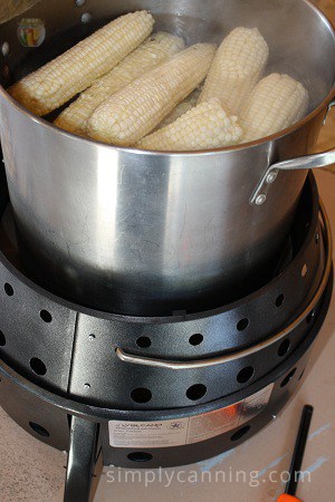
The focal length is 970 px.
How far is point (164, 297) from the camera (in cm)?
90.8
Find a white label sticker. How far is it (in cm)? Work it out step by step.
Location: (188, 425)
Edge pixels: (109, 443), (266, 406)
Apparent span = sqrt((266 - 109)^2 + (443 - 406)^2) = 161 px
Physical span: about 15.6 cm
Depth = focal length * physical span / apparent span = 970 * 15.6 / 161 = 94.0 cm
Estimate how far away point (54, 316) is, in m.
0.887
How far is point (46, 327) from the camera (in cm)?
89.7
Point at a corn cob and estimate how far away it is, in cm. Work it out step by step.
Location: (82, 64)
Edge pixels: (22, 104), (152, 17)
Apparent span = sqrt((152 - 22)^2 + (104 - 17)^2) = 156 px
Physical span: about 15.7 cm
Depth = focal length * physical span / apparent span = 970 * 15.7 / 156 = 97.6 cm
